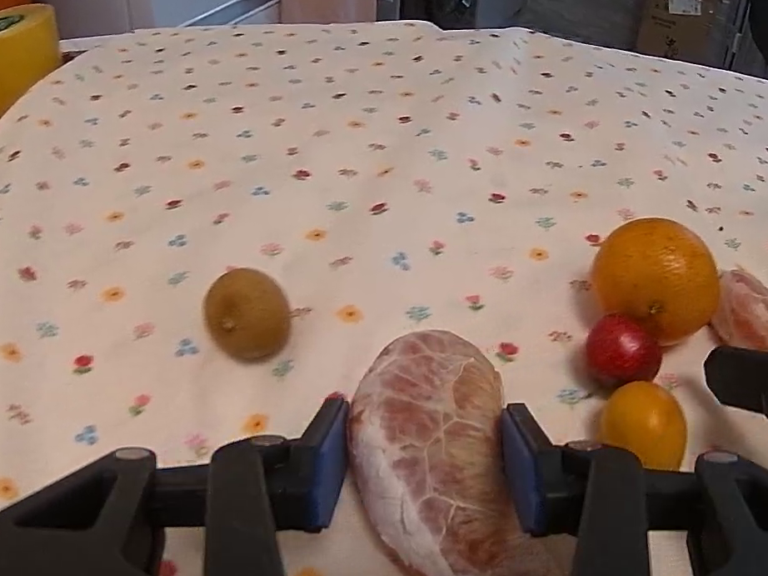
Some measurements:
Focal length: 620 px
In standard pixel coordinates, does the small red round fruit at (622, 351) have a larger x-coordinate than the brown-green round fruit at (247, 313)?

Yes.

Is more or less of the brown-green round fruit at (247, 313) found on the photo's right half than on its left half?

Less.

